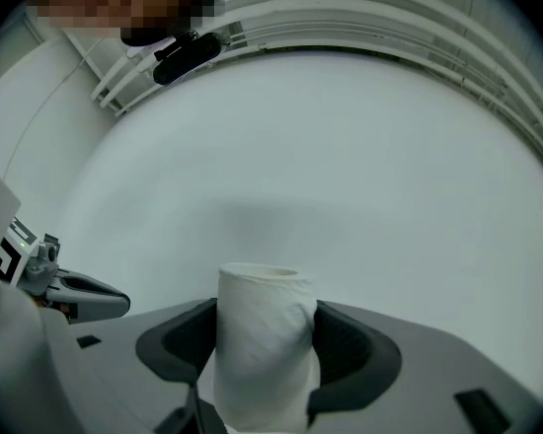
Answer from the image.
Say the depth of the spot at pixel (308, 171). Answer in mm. 218 mm
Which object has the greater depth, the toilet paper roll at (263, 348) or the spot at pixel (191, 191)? The spot at pixel (191, 191)
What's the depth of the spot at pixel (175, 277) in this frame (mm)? 181 mm
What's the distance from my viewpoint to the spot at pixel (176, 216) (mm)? 228 mm
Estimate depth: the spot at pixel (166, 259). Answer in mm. 196 mm
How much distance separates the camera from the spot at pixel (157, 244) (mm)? 212 mm
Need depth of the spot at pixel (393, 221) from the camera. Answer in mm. 162 mm
